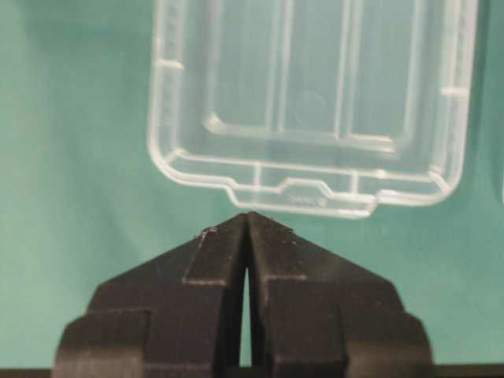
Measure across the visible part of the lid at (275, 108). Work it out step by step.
Real size ≈ 20.3 cm
Opposite edges: (150, 108), (467, 108)
Apparent size = 467 - 150 = 317 px
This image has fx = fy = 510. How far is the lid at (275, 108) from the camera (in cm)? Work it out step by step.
Distance = focal length · real size / apparent size = 510 · 20.3 / 317 = 32.7 cm
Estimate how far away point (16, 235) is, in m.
0.339
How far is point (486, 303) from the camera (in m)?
0.332
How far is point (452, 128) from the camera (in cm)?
32.7
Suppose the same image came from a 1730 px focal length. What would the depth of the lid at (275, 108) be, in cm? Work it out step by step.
Distance = focal length · real size / apparent size = 1730 · 20.3 / 317 = 110.8 cm
